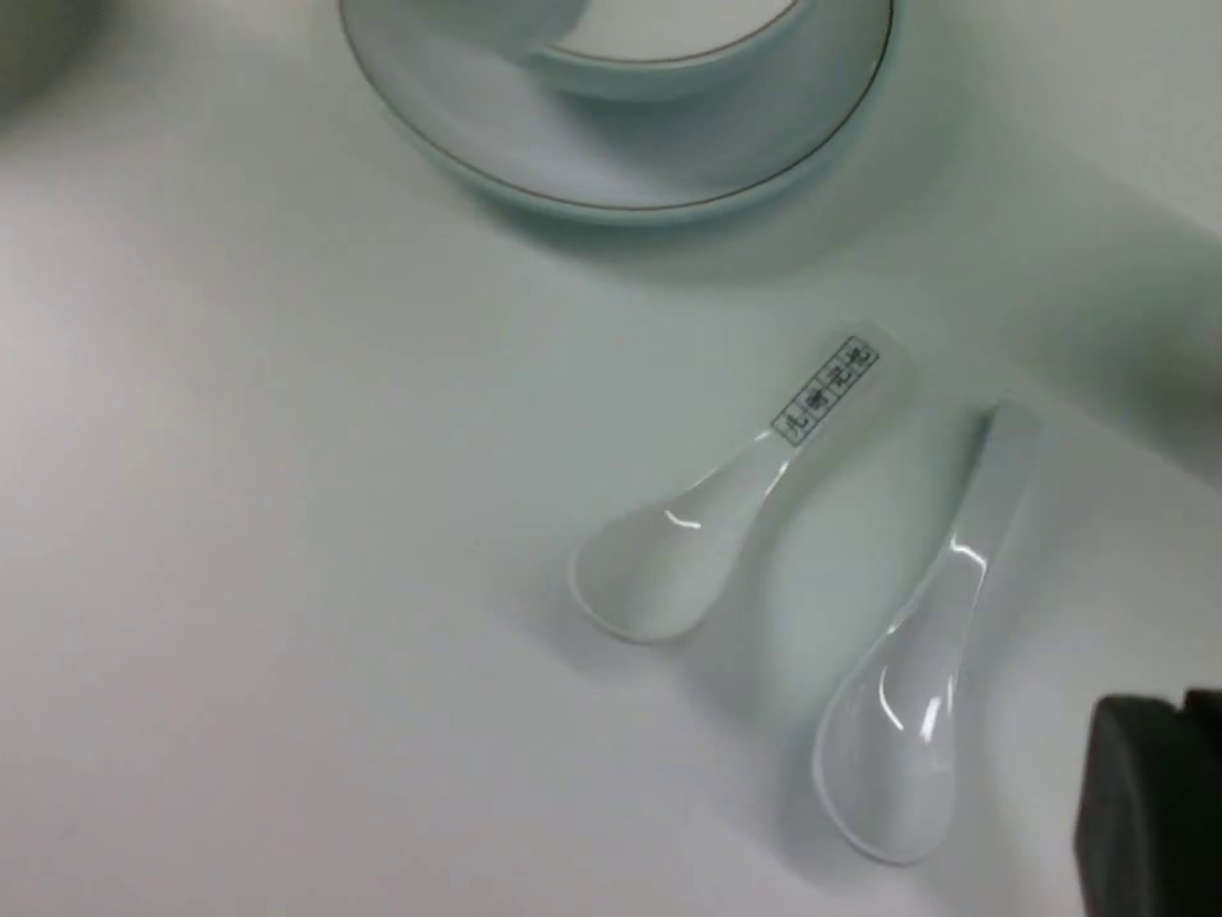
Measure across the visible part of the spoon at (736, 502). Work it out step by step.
True size ≈ 12.6 cm
Edge pixels: (595, 621), (907, 361)
Size in pixels = √((907 − 595)² + (621 − 361)²) = 406 px
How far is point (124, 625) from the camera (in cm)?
30.7
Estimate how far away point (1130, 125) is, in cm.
40.2
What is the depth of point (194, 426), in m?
0.328
